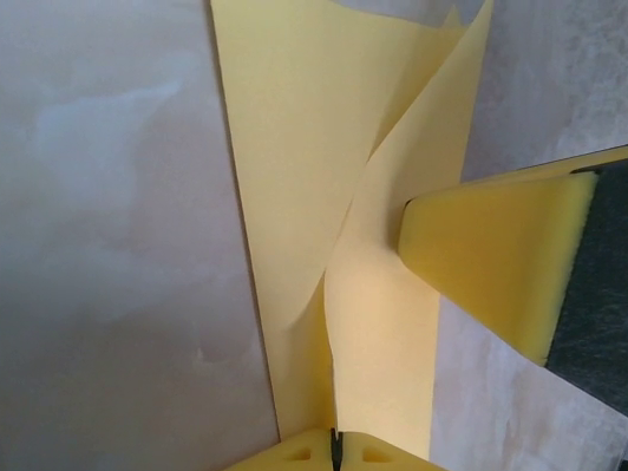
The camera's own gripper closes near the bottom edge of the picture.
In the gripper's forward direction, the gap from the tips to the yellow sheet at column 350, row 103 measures 35 millimetres.
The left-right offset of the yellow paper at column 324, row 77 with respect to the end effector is 3 millimetres to the left.
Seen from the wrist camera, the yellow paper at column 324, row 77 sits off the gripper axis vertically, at 69 millimetres up.
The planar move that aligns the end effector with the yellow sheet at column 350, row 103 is 2 millimetres to the right and 64 millimetres up.
